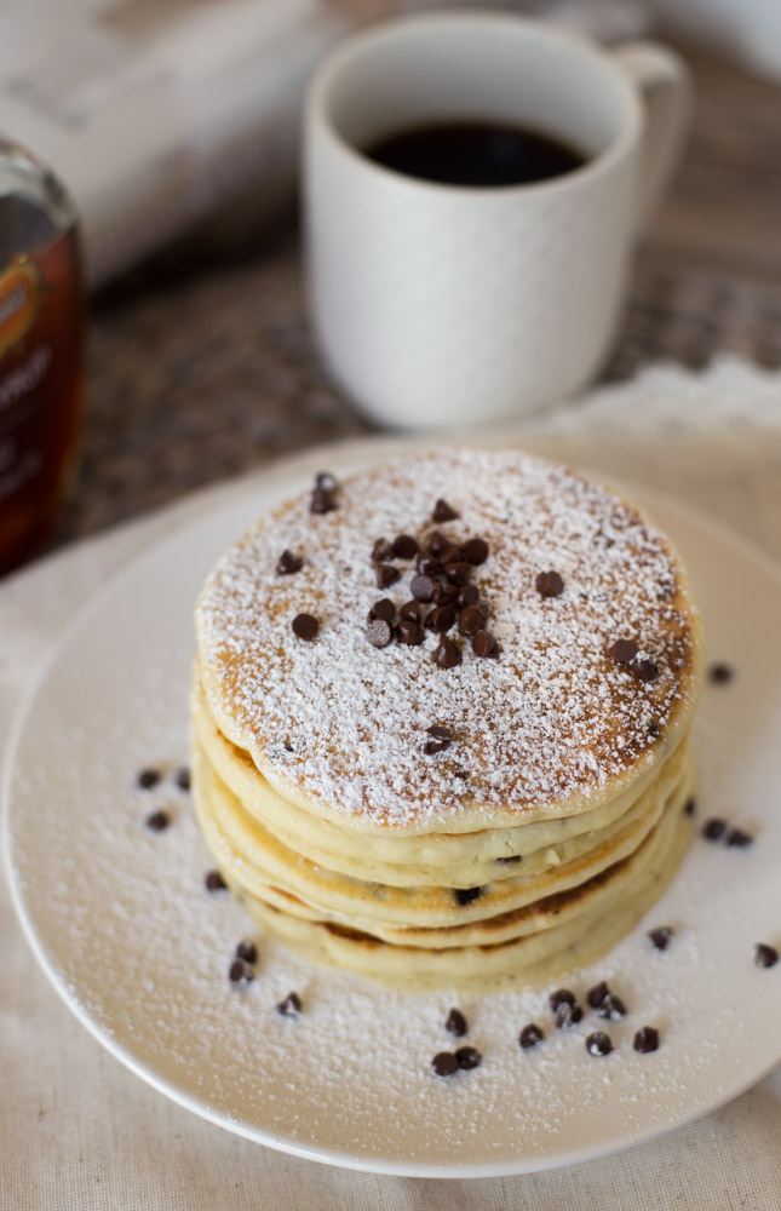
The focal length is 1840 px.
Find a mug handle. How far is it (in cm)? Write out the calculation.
Location: (659, 114)
Opposite edges: (647, 223), (654, 44)
Size in the image = sqrt((654 - 647)^2 + (223 - 44)^2) = 179 px
True size ≈ 4.8 cm
Distance from the camera = focal length * true size / size in the image = 1840 * 4.8 / 179 = 49.3 cm
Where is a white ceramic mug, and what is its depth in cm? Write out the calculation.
Location: (467, 247)
Opposite edges: (388, 422), (558, 29)
Size in the image = sqrt((558 - 388)^2 + (422 - 29)^2) = 428 px
True size ≈ 10.9 cm
Distance from the camera = focal length * true size / size in the image = 1840 * 10.9 / 428 = 46.9 cm
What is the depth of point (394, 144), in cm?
48.2
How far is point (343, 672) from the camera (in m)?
0.358
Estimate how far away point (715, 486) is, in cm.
46.7
